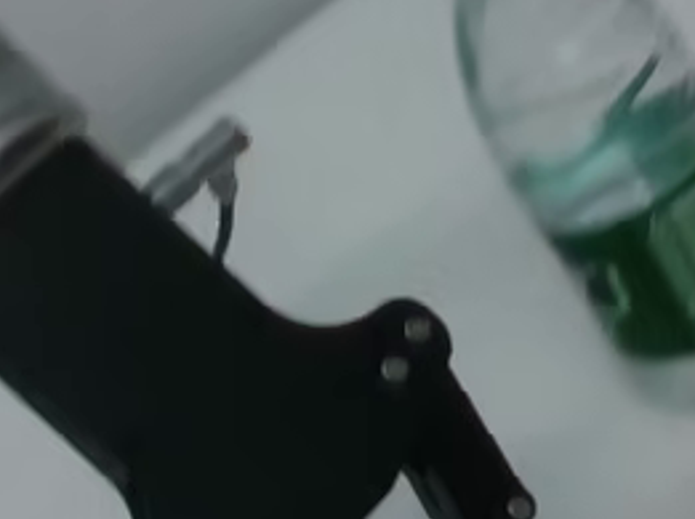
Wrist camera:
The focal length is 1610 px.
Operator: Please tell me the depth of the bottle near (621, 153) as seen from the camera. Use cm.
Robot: About 41.9 centimeters.
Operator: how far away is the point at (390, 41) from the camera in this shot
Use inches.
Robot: About 30.5 inches.
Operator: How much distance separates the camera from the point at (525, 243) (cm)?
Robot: About 59.0 centimeters.
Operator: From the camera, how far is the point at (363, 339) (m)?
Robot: About 0.315 meters.
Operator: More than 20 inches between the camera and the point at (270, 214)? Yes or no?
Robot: Yes.
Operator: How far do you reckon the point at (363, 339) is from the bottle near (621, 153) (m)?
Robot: About 0.131 meters.
